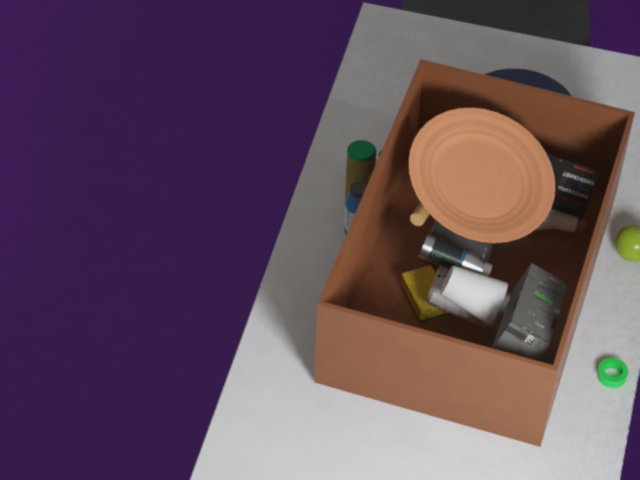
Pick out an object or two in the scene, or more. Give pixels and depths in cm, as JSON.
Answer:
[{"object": "box", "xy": [531, 314], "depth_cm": 290.4}, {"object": "sponge", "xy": [418, 293], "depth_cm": 311.0}]

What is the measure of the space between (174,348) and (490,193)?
1206 mm

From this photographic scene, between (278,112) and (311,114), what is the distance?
8.5cm

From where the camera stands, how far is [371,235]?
316.3cm

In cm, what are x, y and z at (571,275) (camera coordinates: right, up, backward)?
(45.5, -6.4, -319.4)

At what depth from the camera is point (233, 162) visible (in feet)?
14.584

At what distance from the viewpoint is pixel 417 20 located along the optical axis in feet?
11.862

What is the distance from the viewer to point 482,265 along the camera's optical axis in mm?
3033

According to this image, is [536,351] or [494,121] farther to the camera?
[494,121]

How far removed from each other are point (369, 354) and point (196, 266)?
1367 mm

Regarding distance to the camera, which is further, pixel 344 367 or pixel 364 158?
pixel 364 158

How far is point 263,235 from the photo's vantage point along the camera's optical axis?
429.5 cm

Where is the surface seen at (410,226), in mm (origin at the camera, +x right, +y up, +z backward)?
(167, 25, -3259)

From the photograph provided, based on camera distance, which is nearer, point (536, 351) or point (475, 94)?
point (536, 351)

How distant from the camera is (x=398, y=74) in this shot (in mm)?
3515

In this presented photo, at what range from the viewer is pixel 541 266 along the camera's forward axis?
320.6cm

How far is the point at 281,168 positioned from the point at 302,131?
0.454 ft

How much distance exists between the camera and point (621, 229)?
320.7 centimetres
